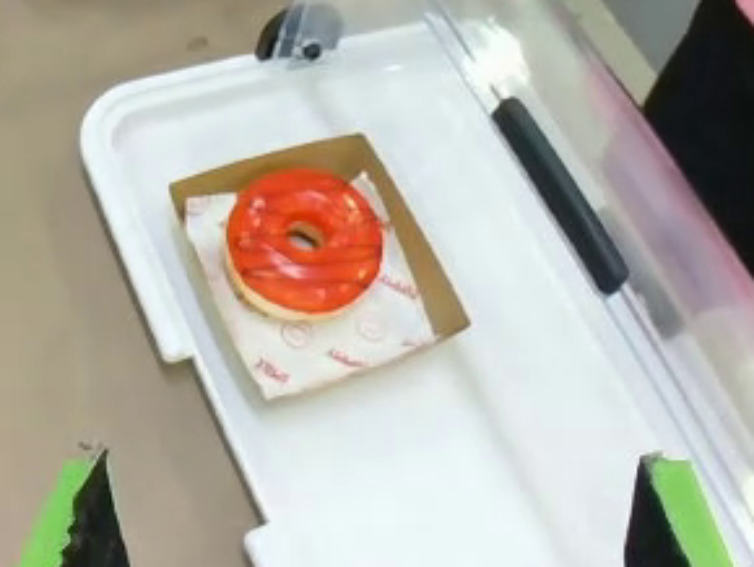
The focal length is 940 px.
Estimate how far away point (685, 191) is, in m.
0.423
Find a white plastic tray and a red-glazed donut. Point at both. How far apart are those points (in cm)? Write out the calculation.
White plastic tray: pixel (443, 498), depth ~ 49.5 cm
Red-glazed donut: pixel (305, 237), depth ~ 53.2 cm
Difference in the image plane ~ 16.0 cm
Depth difference = 53.2 - 49.5 = 3.7 cm
Distance = sqrt(difference in the image plane**2 + depth difference**2) = sqrt(16.0**2 + 3.7**2) = 16.4 cm
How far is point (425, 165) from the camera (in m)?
0.607
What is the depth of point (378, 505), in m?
0.484
